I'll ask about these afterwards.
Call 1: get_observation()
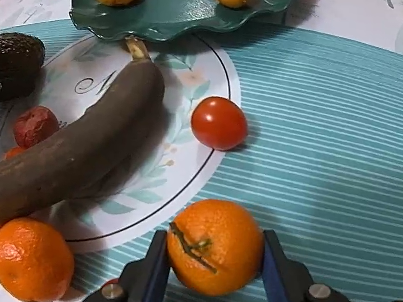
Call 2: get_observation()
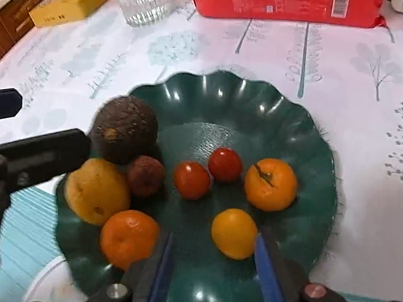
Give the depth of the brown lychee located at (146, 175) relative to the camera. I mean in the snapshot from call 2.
I'd say 21.5 cm.
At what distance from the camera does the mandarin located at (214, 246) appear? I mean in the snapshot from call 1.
I'd estimate 10.2 cm.
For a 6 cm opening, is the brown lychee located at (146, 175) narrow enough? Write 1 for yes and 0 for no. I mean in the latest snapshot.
1
